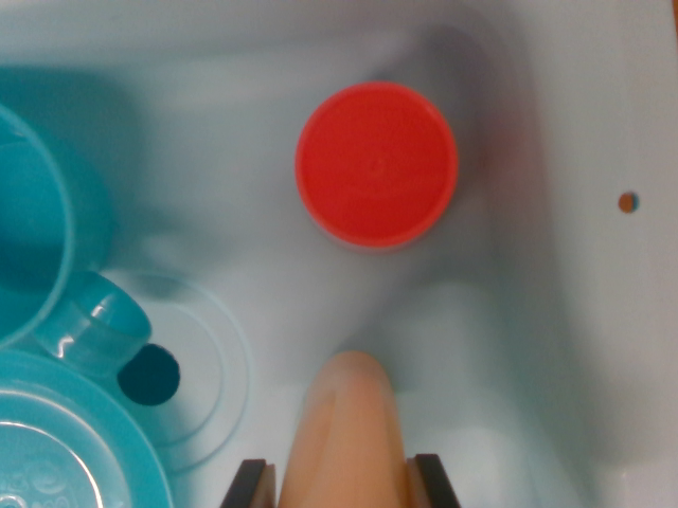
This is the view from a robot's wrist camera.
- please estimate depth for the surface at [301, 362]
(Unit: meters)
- Looks like 0.18m.
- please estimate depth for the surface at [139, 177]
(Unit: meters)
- Looks like 0.18m.
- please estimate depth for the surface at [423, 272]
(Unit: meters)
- Looks like 0.18m.
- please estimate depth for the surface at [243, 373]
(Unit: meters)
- Looks like 0.18m.
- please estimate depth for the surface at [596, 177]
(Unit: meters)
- Looks like 0.11m.
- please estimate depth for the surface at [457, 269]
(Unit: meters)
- Looks like 0.18m.
